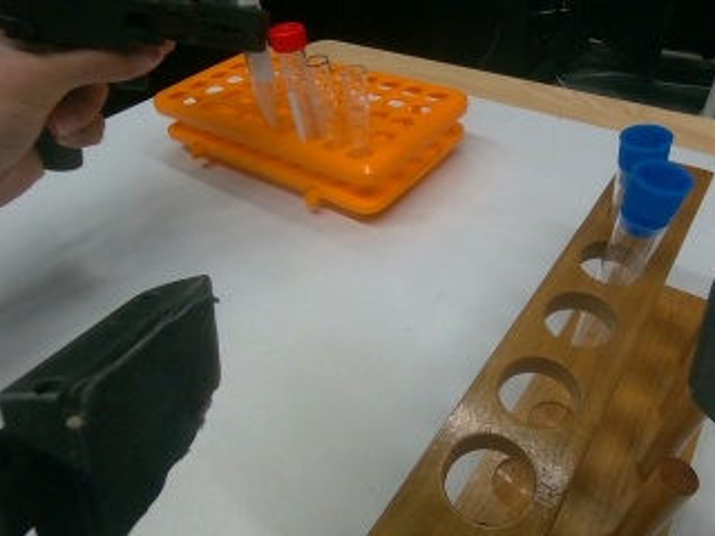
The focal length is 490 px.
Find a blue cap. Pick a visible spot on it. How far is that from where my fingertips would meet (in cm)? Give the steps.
Where the fingertips would meet: at (441, 295), depth ≈ 11.2 cm
Blue cap: at (660, 184), depth ≈ 14.1 cm
Ahead = object depth - fingertip depth = 14.1 - 11.2 = 2.9 cm
Right of the fingertips ≈ 6.6 cm
Down from the fingertips ≈ -3.1 cm
Distance = √(ahead² + right² + down²) = √(2.9² + 6.6² + (-3.1)²) = 7.8 cm
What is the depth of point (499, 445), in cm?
13.0
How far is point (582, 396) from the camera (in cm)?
13.3
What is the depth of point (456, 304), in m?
0.274
